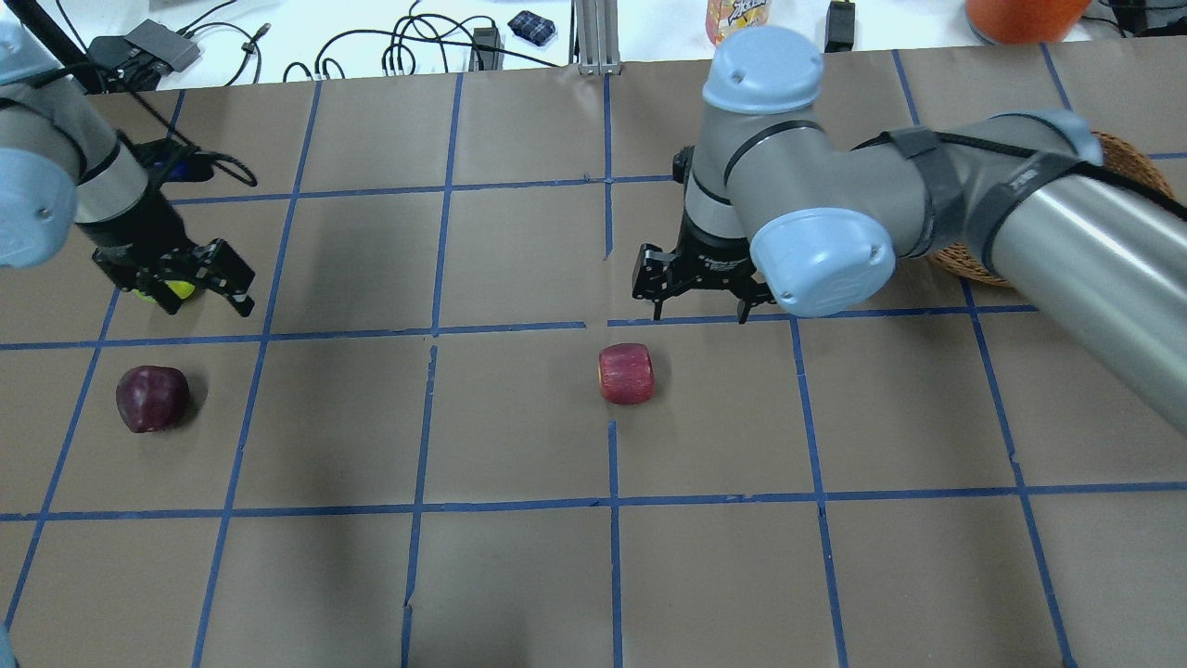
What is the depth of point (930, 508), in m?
0.77
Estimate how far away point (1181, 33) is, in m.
1.05
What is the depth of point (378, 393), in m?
0.86
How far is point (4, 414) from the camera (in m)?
0.87
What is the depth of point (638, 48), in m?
1.20
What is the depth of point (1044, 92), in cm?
99.7
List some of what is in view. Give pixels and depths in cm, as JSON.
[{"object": "small dark blue pouch", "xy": [537, 30], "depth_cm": 120.3}, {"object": "grey usb hub", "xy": [169, 46], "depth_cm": 122.7}, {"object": "black power adapter", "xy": [839, 17], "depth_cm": 117.7}, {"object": "aluminium frame post", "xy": [595, 21], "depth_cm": 97.3}]
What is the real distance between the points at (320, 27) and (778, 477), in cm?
119.1
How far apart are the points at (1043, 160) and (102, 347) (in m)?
1.10
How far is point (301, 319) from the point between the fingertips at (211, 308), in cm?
17.3
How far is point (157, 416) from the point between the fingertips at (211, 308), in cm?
18.5
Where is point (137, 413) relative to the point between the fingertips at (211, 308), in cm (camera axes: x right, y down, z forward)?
-12.8, 12.7, 6.2
